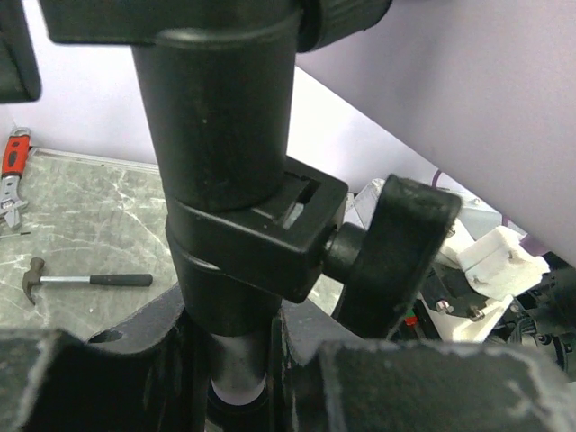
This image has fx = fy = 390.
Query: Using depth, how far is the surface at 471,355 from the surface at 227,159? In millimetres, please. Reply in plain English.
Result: distance from the surface at 471,355 to the surface at 227,159 is roughly 48 mm
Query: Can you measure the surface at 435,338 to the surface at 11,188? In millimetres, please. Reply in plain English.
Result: The surface at 435,338 and the surface at 11,188 sit about 652 mm from each other.
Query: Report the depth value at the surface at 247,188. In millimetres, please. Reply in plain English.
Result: The distance between the lens and the surface at 247,188 is 74 mm.
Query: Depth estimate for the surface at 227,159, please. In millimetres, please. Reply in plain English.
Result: Measured from the camera, the surface at 227,159 is 68 mm away.
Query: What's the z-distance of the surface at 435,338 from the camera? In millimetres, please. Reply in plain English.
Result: Judging by eye, the surface at 435,338 is 178 mm from the camera.
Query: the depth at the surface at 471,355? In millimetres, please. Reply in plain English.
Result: The estimated depth of the surface at 471,355 from the camera is 35 mm.
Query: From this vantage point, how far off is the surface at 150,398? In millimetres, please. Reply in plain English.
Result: Relative to the camera, the surface at 150,398 sits at a depth of 59 mm.
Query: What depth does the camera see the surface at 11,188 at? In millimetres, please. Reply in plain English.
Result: The image puts the surface at 11,188 at a depth of 580 mm.
